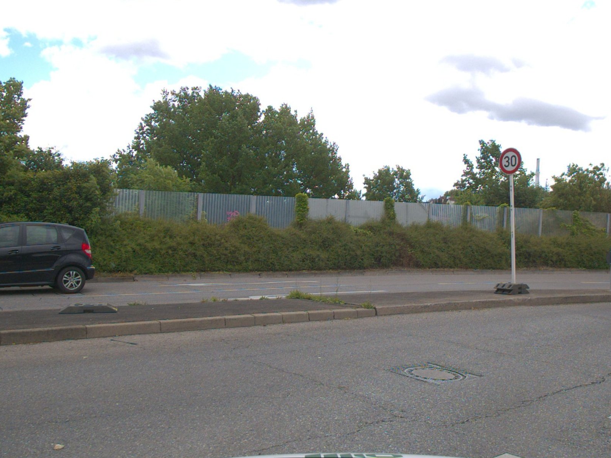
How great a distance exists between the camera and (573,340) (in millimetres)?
9002

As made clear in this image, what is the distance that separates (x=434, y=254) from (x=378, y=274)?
3.05 metres

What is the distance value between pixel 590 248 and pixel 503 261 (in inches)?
194

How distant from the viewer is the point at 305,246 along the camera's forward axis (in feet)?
72.1

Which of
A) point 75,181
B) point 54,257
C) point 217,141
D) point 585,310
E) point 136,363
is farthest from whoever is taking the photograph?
point 217,141

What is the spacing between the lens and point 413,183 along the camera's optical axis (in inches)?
2801

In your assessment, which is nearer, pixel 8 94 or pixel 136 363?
pixel 136 363

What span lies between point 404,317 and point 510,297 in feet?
11.3

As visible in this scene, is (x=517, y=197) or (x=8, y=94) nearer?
(x=8, y=94)

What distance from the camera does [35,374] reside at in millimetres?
6328

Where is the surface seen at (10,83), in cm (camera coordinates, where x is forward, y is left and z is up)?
(1940, 916, 432)

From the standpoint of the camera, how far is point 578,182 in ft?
96.3

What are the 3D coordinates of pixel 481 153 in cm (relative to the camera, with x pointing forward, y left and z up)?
(6041, -1740, 709)

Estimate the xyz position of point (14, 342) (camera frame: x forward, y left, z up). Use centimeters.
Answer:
(752, 350, -130)

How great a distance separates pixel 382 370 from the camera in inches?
268

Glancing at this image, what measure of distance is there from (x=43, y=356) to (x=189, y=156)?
136 ft

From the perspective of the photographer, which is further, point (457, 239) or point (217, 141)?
point (217, 141)

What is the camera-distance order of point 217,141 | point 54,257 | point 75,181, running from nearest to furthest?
point 54,257
point 75,181
point 217,141

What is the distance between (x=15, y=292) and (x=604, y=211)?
28232 millimetres

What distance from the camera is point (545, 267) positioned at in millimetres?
26026

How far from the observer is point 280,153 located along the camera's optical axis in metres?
46.7

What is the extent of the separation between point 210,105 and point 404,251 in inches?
1101

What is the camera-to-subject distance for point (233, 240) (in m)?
20.8
